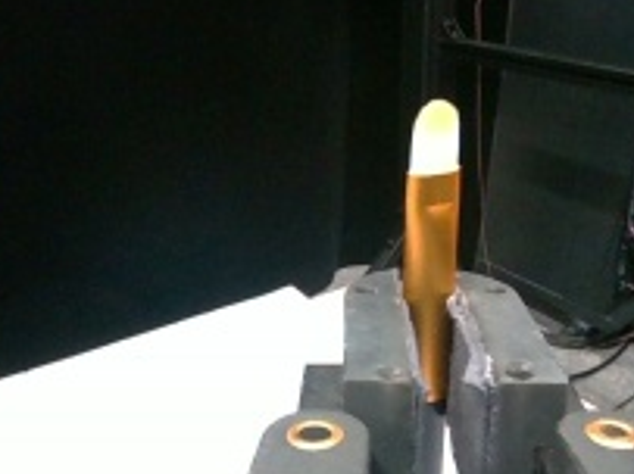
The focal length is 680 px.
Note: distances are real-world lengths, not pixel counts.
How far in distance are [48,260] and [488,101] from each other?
38.66 inches

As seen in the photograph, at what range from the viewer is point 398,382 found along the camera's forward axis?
0.076 metres

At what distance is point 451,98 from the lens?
149.7 cm

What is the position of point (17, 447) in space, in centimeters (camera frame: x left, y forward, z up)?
(20.4, 46.8, -14.5)

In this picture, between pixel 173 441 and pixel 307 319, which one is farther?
pixel 307 319

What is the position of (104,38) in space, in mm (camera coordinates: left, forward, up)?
(362, 1224, 340)

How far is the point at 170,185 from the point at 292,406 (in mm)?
958

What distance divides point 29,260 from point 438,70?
0.893 meters

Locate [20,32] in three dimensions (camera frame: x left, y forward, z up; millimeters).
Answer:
(470, 1141, 324)

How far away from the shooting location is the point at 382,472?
76 mm

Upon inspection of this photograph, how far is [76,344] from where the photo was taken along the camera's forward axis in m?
1.363

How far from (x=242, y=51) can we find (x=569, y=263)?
896 millimetres

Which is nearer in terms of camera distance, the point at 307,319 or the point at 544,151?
the point at 307,319

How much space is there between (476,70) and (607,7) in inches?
11.25

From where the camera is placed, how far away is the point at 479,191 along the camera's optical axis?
63.45 inches

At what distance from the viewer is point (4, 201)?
3.941ft

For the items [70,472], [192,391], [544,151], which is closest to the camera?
[70,472]

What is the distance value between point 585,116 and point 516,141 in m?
0.168

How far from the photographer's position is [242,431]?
0.471 metres

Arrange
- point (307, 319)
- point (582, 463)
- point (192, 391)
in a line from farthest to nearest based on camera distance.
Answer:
point (307, 319) > point (192, 391) > point (582, 463)

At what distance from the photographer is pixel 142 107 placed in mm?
1299

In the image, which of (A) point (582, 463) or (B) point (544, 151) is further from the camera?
(B) point (544, 151)

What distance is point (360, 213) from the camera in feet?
5.697
